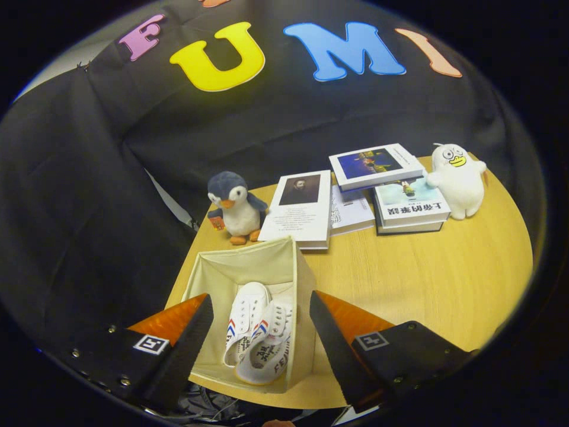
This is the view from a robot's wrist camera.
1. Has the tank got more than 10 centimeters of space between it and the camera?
not visible
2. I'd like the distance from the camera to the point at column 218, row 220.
54.1 centimeters
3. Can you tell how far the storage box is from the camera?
34.7 centimeters
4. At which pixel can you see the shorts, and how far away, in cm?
no shorts in view
